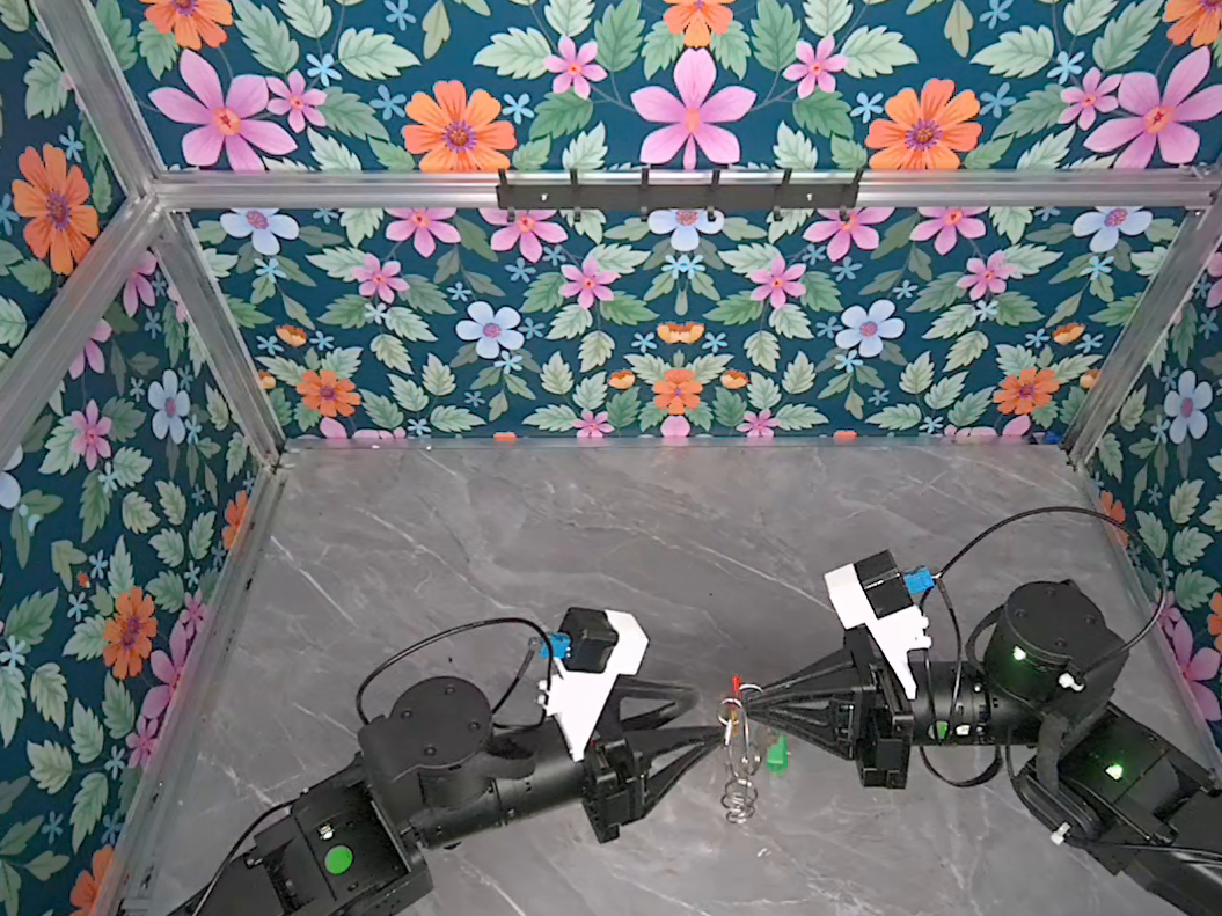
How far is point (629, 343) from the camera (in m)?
1.145
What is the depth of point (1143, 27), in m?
0.836
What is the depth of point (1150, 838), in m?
0.487
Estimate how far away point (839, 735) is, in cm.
57.8
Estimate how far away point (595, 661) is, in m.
0.517
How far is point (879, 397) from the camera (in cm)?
121.3
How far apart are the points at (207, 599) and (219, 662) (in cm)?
12.5
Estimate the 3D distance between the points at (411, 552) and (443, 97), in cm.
54.3
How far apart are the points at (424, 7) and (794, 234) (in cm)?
46.9
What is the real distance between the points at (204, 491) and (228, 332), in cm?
21.0
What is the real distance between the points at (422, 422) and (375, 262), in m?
0.268
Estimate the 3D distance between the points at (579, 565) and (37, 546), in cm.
57.9
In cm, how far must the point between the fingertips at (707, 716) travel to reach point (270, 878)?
28.9
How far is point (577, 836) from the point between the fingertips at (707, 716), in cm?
35.9
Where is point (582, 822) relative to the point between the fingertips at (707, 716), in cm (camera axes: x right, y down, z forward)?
-10.6, 17.9, 29.4
